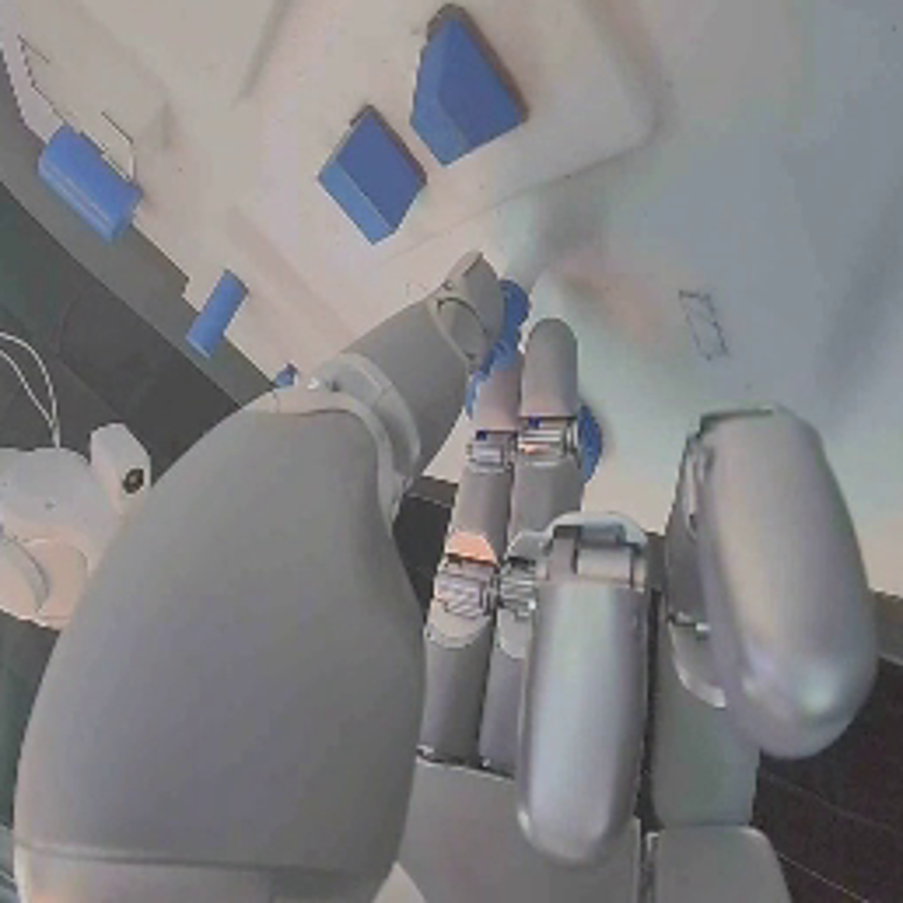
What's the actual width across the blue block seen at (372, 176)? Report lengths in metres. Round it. roughly 0.02 m
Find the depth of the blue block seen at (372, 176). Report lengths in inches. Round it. roughly 4 in
